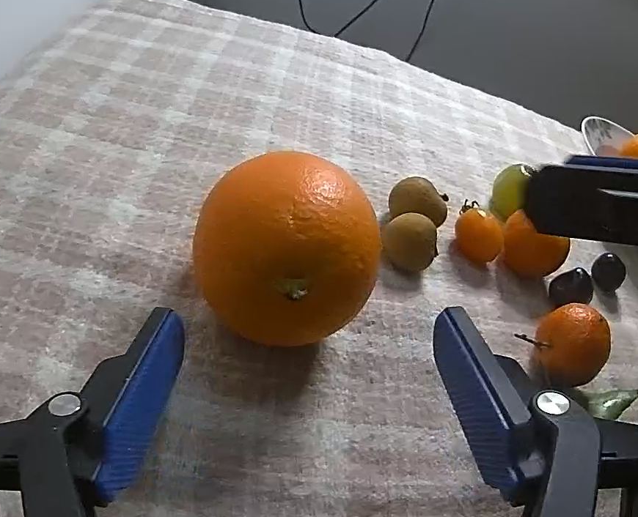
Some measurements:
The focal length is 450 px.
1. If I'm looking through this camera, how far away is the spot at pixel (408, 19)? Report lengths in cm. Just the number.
58.2
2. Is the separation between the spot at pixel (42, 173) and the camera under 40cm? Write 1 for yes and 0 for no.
1
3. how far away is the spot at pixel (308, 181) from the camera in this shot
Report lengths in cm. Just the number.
13.1
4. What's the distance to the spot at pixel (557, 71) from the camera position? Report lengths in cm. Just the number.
62.8
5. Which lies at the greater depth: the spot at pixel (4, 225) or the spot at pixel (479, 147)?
spot at pixel (479, 147)
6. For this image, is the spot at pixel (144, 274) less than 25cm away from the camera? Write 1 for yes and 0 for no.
1
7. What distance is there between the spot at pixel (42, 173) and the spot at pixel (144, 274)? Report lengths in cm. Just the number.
7.5
